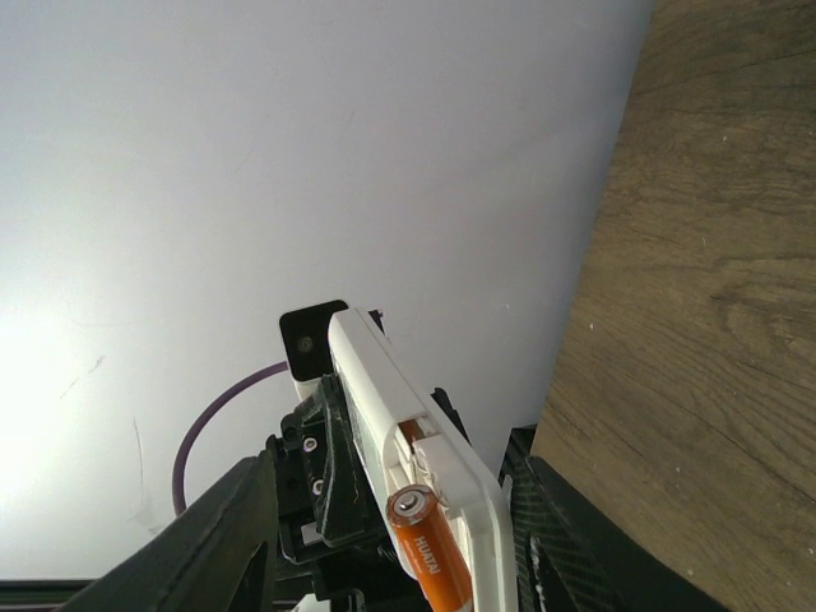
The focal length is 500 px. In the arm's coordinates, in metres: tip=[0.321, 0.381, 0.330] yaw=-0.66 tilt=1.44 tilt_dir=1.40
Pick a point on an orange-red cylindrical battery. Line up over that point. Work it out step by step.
Orange-red cylindrical battery: at (417, 522)
Spot straight below the gripper: (444, 488)
Error right in the image ≈ -0.004 m
Error up in the image ≈ -0.006 m
Image right, in the arm's axes = (cos(yaw), sin(yaw)) = (cos(-0.66), sin(-0.66)) = (0.790, -0.613)
Image up, in the arm's axes = (-sin(yaw), cos(yaw)) = (0.613, 0.790)
Move = error right * image right + error up * image up = -0.004 * (0.790, -0.613) + (-0.006) * (0.613, 0.790) = (-0.007, -0.002) m
Target = tip + move = (0.321, 0.381) + (-0.007, -0.002) = (0.314, 0.379) m
Distance to move = sqrt((-0.007)^2 + (-0.002)^2) = 0.007 m
Lined up before moving (within 0.02 m)? 0.007 < 0.02, so yes
